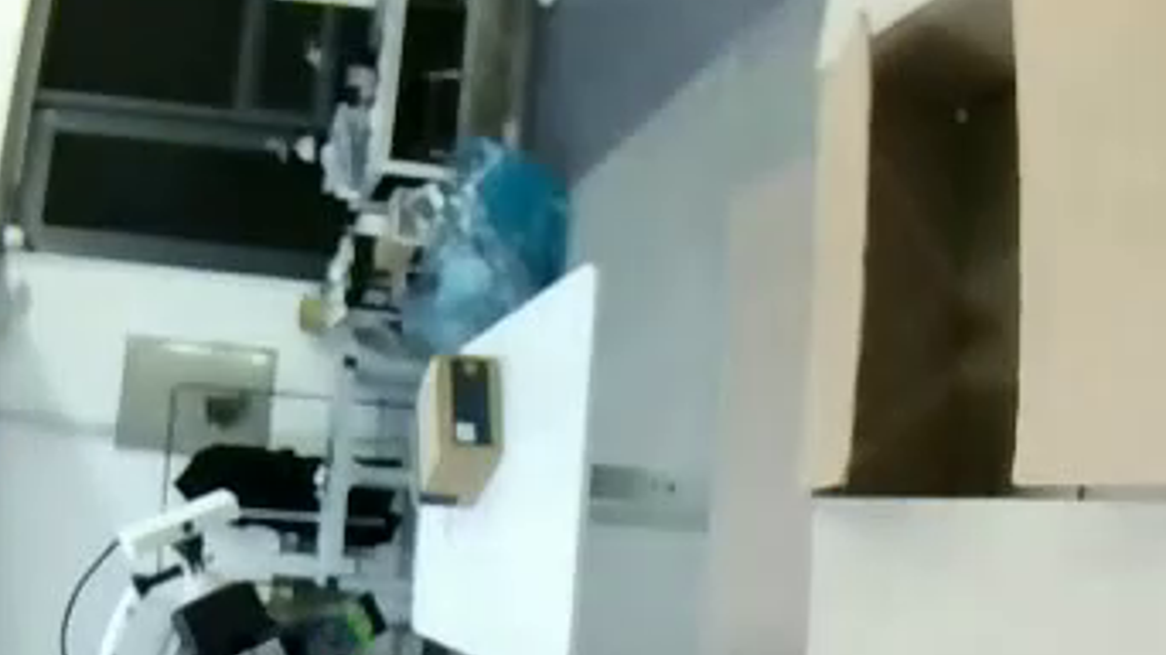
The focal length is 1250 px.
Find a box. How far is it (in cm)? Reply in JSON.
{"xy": [461, 394], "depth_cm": 205.7}
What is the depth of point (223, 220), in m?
5.781
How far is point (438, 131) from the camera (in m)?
5.390
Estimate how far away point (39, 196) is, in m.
5.552
